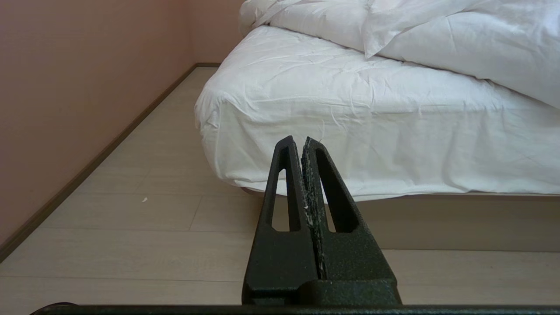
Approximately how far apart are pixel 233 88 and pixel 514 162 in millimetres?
695

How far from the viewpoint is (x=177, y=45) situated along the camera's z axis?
7.590 ft

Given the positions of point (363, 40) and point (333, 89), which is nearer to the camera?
point (333, 89)

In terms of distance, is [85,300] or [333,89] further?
[85,300]

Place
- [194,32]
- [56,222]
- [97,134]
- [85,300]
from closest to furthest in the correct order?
[85,300]
[56,222]
[97,134]
[194,32]

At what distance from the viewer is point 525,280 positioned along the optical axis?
879 millimetres

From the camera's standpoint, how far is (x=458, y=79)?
2.206ft

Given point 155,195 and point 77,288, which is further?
point 155,195

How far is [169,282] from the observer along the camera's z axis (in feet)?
2.80

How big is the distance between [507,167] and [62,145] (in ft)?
5.04

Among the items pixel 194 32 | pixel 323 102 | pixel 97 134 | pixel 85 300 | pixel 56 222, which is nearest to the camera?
pixel 323 102

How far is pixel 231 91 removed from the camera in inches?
26.11

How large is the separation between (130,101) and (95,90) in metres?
0.31

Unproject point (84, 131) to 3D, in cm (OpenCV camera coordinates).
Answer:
(-90.1, -13.7, 128.1)

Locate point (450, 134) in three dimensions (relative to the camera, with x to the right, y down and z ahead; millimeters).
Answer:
(397, -64, 656)

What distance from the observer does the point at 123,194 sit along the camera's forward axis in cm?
118.8

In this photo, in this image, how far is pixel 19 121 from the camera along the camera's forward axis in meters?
0.98

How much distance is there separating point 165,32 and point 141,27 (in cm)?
34.1

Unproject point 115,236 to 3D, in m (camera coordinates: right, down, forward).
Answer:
(-0.592, 0.267, 1.002)

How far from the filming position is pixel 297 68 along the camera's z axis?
726 mm

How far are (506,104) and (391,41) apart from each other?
330mm

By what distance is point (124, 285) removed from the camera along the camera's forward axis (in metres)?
0.84

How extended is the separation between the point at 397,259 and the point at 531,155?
0.48 metres
